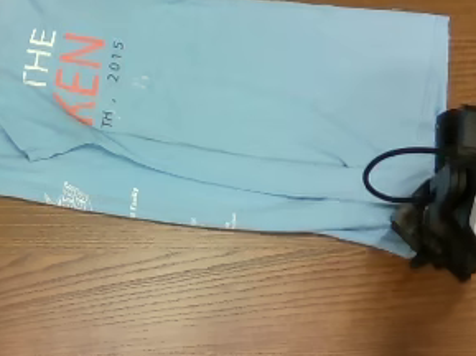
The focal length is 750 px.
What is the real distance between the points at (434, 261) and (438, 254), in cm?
2.1
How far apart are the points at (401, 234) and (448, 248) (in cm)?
6.4
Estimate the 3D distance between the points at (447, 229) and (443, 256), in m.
0.091
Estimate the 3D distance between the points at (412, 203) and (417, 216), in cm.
1.6
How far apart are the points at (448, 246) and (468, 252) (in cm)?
5.0
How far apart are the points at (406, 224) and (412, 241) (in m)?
0.019
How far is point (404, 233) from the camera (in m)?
0.825
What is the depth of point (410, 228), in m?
0.824
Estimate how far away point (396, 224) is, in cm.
82.9
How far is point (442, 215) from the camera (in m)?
0.722
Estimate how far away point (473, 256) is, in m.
0.802
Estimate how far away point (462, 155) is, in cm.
67.9
